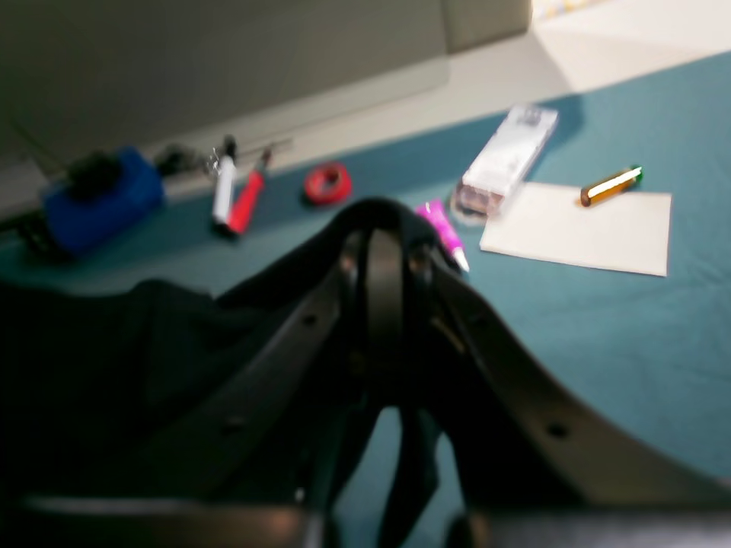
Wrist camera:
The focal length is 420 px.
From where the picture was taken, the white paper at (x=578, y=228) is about 34 centimetres away.
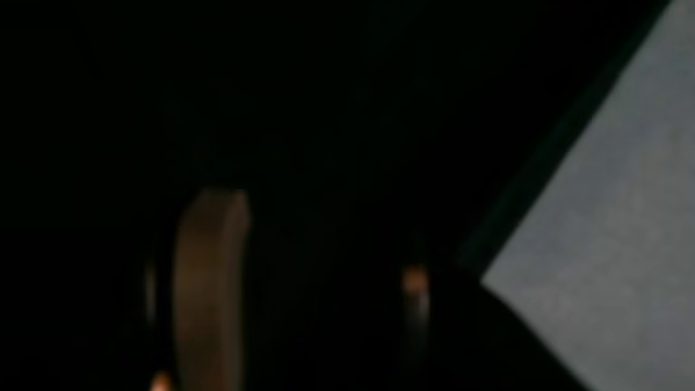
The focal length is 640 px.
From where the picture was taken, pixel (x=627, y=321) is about 16 centimetres away.
